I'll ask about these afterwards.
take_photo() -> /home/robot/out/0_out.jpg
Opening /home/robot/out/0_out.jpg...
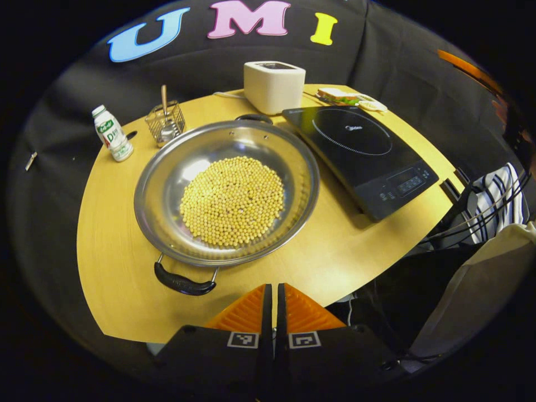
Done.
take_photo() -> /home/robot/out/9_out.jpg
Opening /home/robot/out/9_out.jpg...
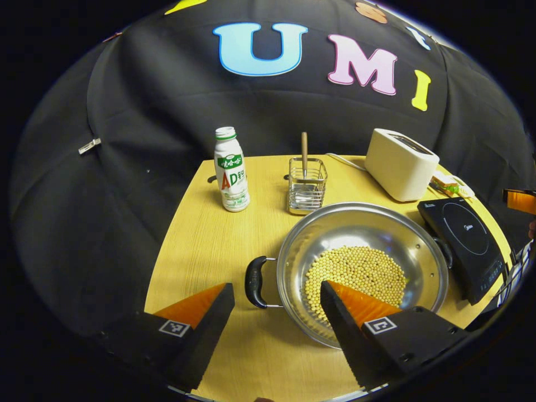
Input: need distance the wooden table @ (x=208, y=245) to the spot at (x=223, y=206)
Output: roughly 12.7 centimeters
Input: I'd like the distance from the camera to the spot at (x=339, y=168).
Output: roughly 57.1 centimeters
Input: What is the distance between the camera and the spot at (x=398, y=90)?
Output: roughly 47.3 centimeters
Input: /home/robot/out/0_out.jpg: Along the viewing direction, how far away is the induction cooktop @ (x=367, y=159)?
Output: roughly 29.2 centimeters
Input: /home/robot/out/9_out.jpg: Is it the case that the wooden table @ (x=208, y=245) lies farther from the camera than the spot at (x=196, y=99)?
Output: no
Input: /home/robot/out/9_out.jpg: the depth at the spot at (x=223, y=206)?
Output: roughly 41.6 centimeters
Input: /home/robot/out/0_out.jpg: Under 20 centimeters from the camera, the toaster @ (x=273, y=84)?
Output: no
